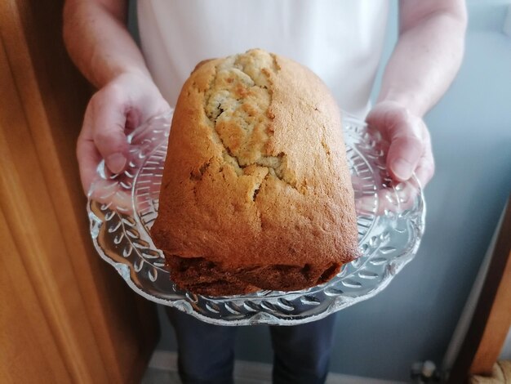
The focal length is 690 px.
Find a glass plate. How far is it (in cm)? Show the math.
Position in the image: (349, 288)
Edges: (92, 229), (418, 238)
Apparent span = sqrt((418 - 92)^2 + (238 - 229)^2) = 326 px
Physical span ≈ 28.3 cm
Distance = focal length * physical span / apparent span = 690 * 28.3 / 326 = 59.9 cm
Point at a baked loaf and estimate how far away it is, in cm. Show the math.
Position in the image: (254, 180)
Edges: (254, 290), (256, 50)
Apparent span = sqrt((256 - 254)^2 + (290 - 50)^2) = 240 px
Physical span ≈ 19.1 cm
Distance = focal length * physical span / apparent span = 690 * 19.1 / 240 = 54.9 cm
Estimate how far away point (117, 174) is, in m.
0.632
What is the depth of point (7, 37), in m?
0.633
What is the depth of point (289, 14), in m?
0.683
